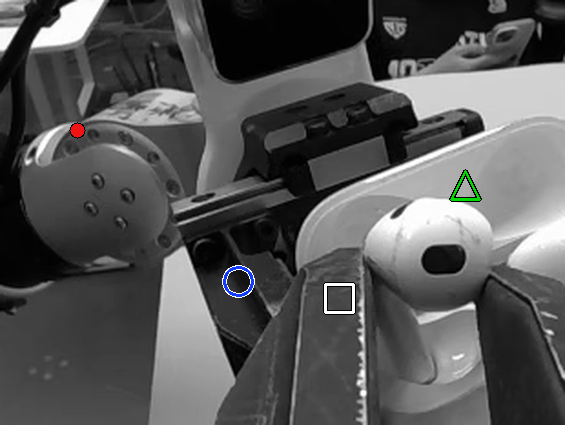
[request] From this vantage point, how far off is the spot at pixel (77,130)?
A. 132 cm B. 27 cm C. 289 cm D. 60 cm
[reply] B.
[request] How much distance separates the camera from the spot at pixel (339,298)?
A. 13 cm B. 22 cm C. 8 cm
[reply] C.
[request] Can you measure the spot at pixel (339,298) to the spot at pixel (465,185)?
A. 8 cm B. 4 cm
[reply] B.
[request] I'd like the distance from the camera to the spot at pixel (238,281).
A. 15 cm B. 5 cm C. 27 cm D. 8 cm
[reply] A.
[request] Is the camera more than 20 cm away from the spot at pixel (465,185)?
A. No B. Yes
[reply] A.
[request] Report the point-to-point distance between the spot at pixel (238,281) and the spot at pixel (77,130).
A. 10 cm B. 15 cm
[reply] B.
